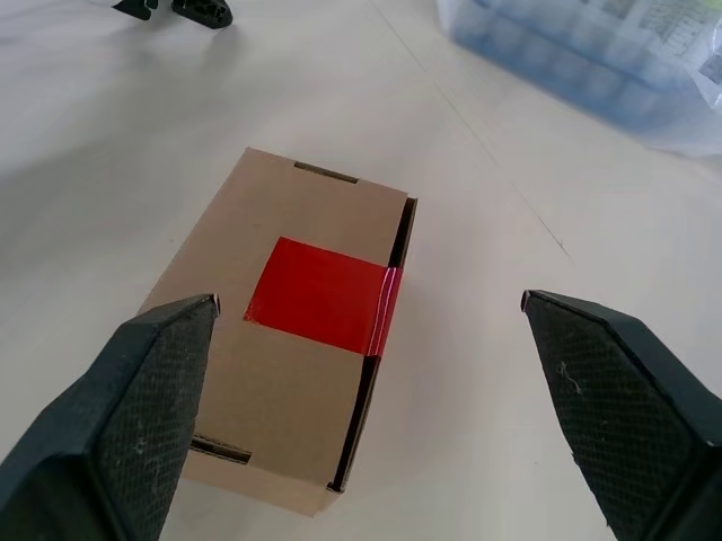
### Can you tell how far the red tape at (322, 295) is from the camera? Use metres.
0.182 m.

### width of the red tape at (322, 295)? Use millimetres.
53 mm.

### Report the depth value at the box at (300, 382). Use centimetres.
15.8 cm.

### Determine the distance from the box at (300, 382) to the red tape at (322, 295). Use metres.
0.038 m.

